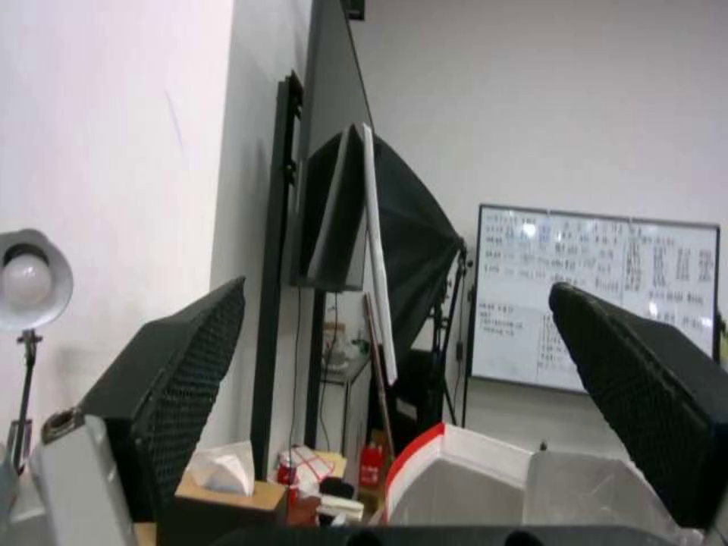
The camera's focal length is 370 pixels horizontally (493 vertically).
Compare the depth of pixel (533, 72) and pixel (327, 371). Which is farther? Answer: pixel (533, 72)
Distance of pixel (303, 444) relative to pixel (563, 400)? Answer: 1.95 m
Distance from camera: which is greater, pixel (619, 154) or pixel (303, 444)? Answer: pixel (619, 154)
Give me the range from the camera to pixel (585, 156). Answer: 2.57 m
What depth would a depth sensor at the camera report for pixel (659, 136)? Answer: 2.51 m
